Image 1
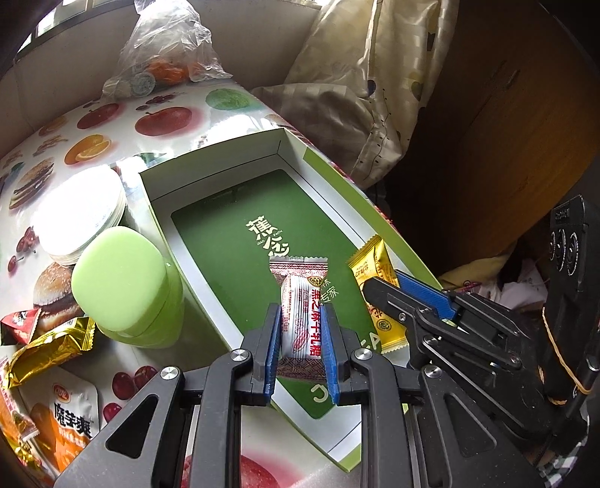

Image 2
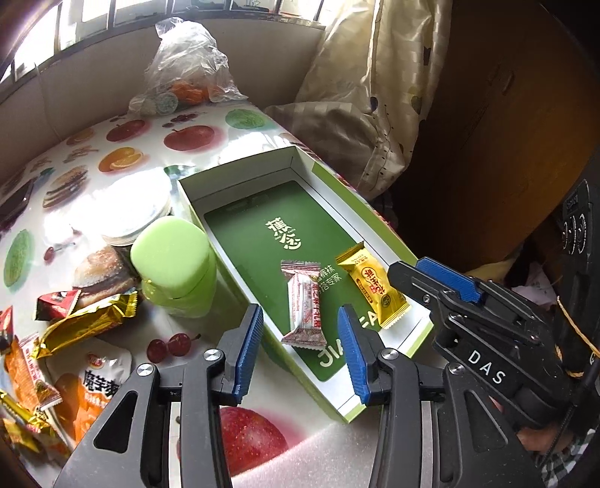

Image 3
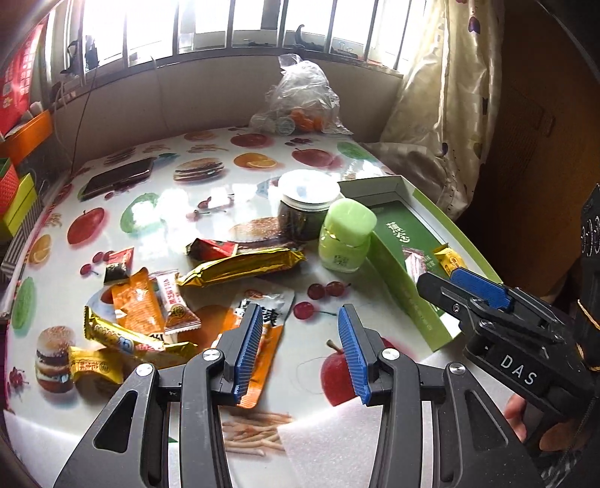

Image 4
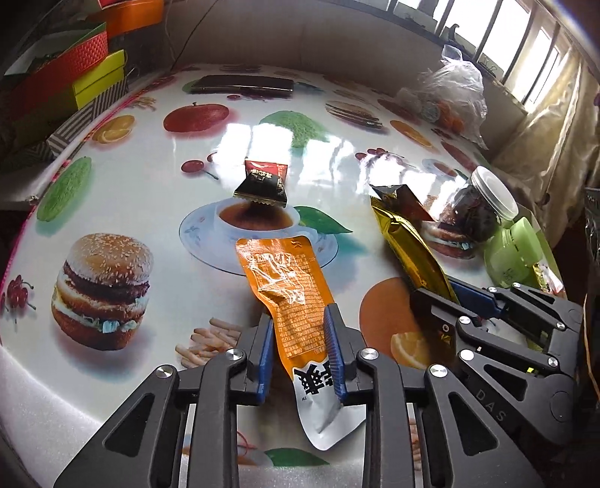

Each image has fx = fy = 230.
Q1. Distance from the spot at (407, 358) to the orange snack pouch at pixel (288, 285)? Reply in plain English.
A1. Somewhere around 9.4cm.

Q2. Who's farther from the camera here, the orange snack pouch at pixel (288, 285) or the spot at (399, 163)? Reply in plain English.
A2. The spot at (399, 163), by depth.

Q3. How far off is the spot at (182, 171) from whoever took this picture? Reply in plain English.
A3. Depth: 17.3cm.

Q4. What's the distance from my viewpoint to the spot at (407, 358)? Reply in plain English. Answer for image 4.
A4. Looks like 12.8cm.

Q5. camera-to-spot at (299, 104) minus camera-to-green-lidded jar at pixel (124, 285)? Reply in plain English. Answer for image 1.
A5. Depth difference is 39.0cm.

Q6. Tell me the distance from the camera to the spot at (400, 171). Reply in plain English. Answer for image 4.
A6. 23.6cm or so.

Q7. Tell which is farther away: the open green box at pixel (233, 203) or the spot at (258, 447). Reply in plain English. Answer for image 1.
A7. Looks like the open green box at pixel (233, 203).

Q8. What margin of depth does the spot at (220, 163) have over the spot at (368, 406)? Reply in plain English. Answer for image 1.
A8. The spot at (220, 163) sits 12.9cm further back.

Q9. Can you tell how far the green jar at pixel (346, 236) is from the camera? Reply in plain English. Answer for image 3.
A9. Depth: 21.2cm.

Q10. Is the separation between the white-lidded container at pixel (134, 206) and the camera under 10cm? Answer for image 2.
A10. No.

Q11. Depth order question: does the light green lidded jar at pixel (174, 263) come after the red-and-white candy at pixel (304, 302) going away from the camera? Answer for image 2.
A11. No.

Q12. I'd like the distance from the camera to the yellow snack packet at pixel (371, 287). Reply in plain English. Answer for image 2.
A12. Maybe 18.9cm.

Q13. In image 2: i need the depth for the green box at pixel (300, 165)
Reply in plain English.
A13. I'd estimate 27.0cm.

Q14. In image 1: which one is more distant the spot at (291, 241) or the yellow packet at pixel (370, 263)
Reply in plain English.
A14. The spot at (291, 241) is further.

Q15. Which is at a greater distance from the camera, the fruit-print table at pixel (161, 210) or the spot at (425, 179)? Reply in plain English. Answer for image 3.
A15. Looks like the spot at (425, 179).

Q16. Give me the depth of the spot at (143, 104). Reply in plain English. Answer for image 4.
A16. Approximately 23.5cm.

